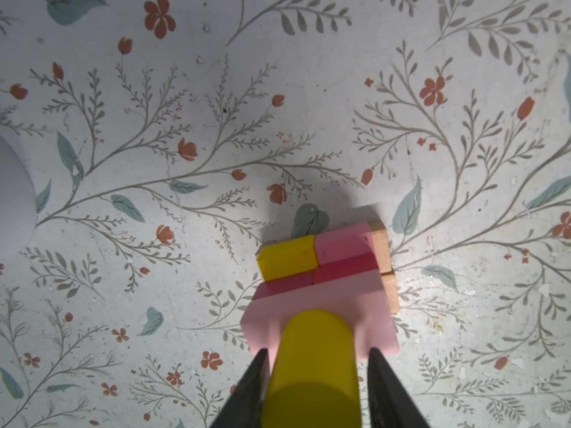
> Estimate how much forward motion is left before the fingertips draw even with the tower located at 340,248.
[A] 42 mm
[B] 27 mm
A
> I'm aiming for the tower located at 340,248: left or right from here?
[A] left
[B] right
B
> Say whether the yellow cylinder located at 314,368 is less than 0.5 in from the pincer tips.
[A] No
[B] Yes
A
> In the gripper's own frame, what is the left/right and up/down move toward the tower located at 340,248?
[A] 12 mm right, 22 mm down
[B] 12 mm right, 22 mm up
B
